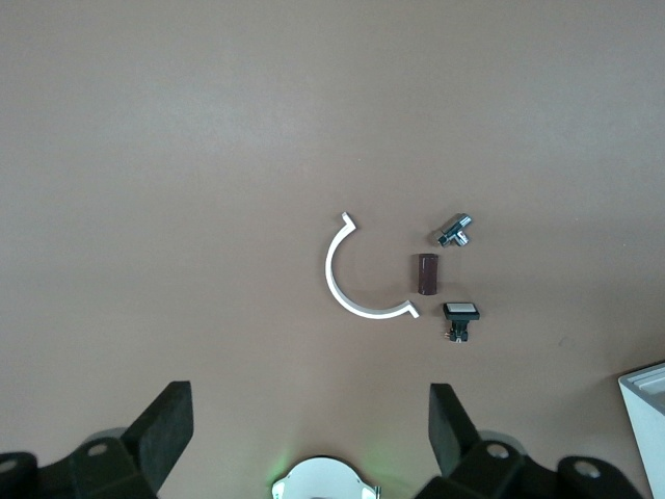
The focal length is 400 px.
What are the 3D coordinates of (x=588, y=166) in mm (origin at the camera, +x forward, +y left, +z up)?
(592, -375, 129)

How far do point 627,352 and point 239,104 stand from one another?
2.405 feet

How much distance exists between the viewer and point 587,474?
94mm

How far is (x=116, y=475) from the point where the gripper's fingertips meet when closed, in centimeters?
8.4

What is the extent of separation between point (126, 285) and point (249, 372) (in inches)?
10.08

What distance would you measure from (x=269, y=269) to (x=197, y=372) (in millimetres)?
232

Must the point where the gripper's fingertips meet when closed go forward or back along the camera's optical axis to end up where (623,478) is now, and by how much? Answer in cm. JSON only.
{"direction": "back", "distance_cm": 6.9}

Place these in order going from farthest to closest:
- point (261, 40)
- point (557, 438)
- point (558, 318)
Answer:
point (557, 438) > point (558, 318) > point (261, 40)

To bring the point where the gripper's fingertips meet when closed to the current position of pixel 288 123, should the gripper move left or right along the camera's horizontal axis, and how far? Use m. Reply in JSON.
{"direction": "left", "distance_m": 0.061}

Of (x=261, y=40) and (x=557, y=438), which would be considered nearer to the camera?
(x=261, y=40)

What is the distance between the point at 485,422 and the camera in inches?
27.34

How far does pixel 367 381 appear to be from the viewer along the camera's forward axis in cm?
68.9

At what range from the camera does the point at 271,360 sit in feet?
2.264

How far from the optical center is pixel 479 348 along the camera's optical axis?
665 millimetres

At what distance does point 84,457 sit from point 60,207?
26.88 inches

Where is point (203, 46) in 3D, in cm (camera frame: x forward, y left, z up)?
(58.5, 19.4, 30.4)

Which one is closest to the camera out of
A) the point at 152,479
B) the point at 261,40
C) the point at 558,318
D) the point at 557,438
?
the point at 152,479

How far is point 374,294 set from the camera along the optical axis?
0.654 metres

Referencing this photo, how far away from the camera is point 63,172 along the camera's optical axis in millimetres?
637

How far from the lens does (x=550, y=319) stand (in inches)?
25.49

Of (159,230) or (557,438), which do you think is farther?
(557,438)

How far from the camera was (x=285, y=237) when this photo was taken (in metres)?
0.641

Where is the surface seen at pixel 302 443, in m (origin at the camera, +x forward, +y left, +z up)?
(0.723, 0.059, -0.342)

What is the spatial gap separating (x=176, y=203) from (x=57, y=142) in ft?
0.678

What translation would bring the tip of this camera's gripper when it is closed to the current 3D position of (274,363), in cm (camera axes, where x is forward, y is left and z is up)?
(52.7, 9.4, -12.5)

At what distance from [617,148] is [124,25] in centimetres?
74.5

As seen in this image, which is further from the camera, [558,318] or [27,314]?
[27,314]
